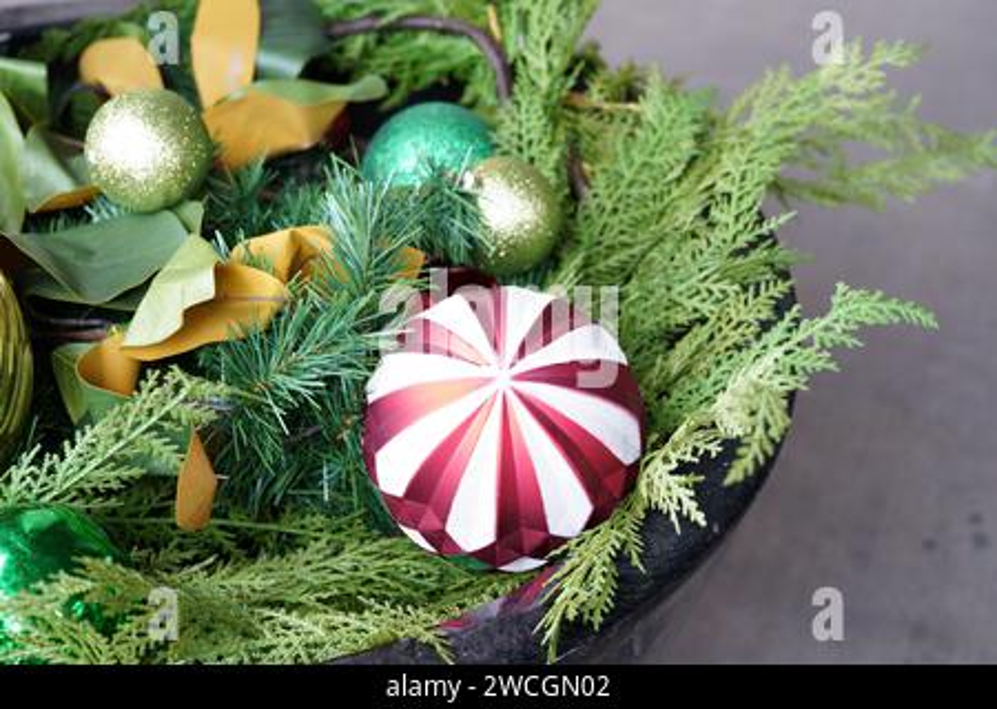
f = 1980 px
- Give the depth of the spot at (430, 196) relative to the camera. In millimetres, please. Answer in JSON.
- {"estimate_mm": 934}
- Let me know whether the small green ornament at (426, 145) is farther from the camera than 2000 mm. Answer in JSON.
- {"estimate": false}
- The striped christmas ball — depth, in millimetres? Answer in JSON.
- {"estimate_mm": 837}
